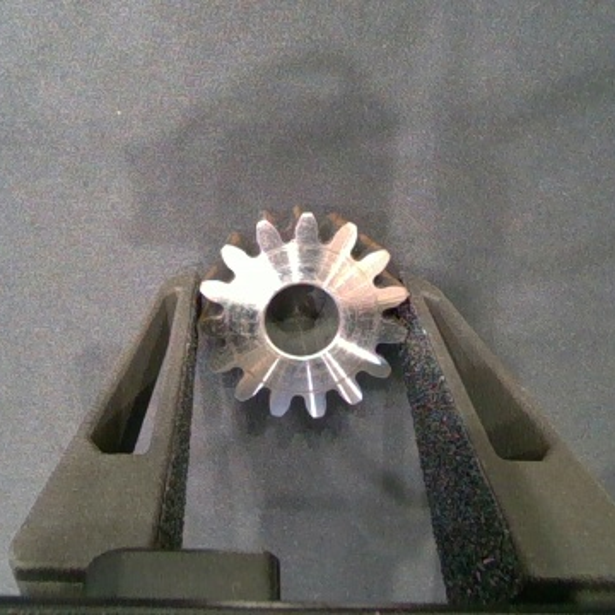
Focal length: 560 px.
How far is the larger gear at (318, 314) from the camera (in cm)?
11.7
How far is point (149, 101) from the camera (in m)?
0.13
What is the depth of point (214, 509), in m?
0.15
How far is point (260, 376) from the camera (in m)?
0.12
